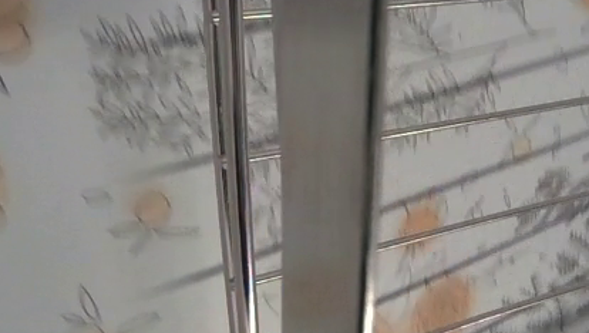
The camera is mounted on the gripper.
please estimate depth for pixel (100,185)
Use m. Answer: It's 0.145 metres away.
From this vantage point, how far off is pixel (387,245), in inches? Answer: Its depth is about 7.6 inches.
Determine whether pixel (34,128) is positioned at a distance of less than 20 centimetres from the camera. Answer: Yes.
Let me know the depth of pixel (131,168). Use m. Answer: 0.148 metres.
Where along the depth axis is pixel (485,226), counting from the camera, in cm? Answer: The camera is 21.6 centimetres from pixel (485,226).
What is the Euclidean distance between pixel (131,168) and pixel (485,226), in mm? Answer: Estimated: 128 millimetres.
